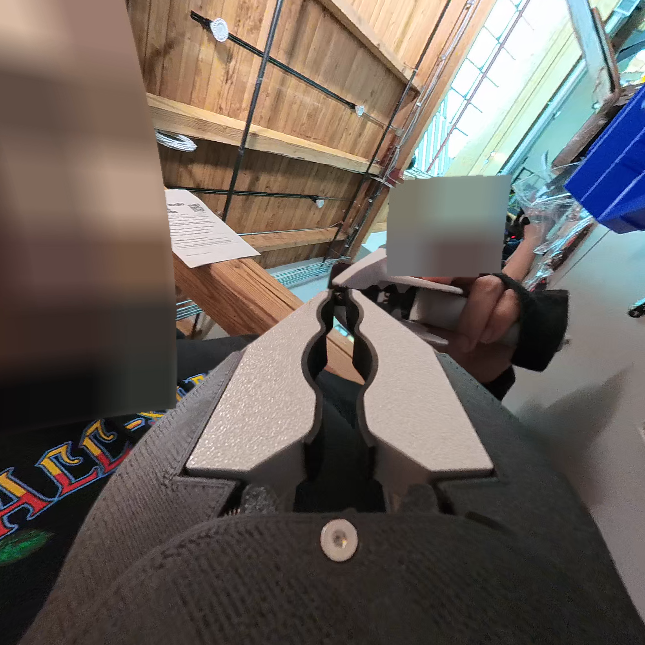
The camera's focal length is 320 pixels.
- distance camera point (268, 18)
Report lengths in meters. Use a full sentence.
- From where the picture was taken, point (268, 18) is about 2.60 meters away.
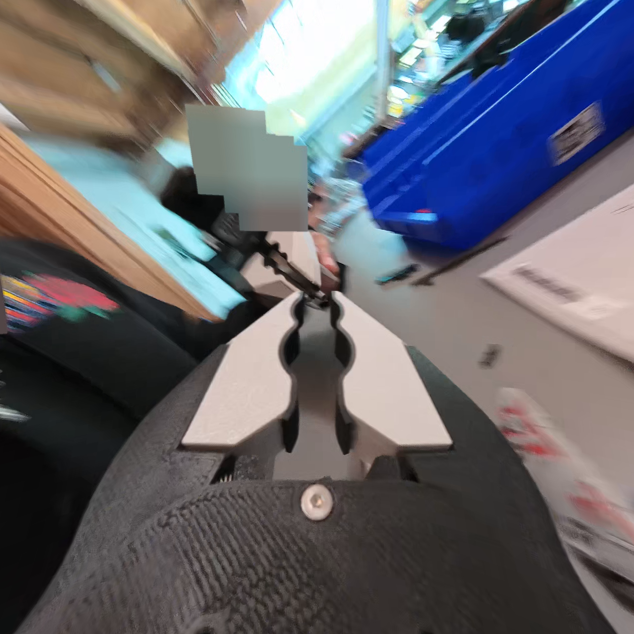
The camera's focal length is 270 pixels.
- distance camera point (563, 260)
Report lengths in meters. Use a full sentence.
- From where the picture was taken, point (563, 260) is about 0.19 meters away.
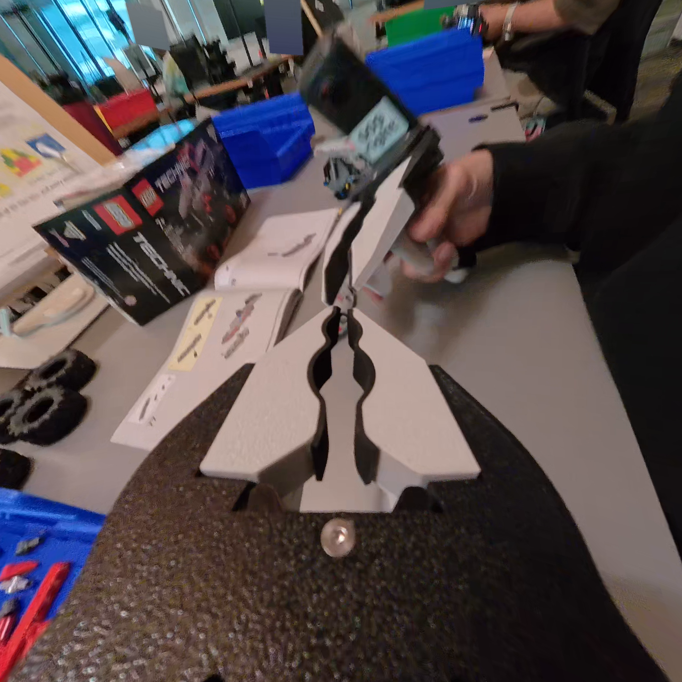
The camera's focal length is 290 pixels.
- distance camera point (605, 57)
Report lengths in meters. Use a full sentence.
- From where the picture was taken, point (605, 57) is about 0.89 meters away.
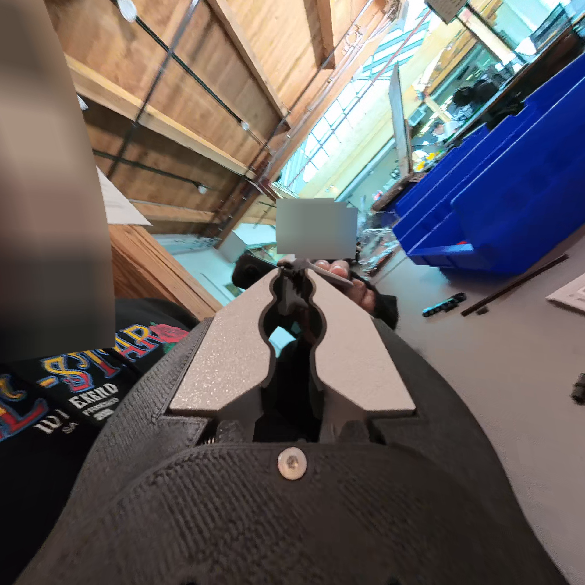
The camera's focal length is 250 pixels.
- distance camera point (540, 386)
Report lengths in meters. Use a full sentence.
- From where the picture was taken, point (540, 386) is about 0.15 meters away.
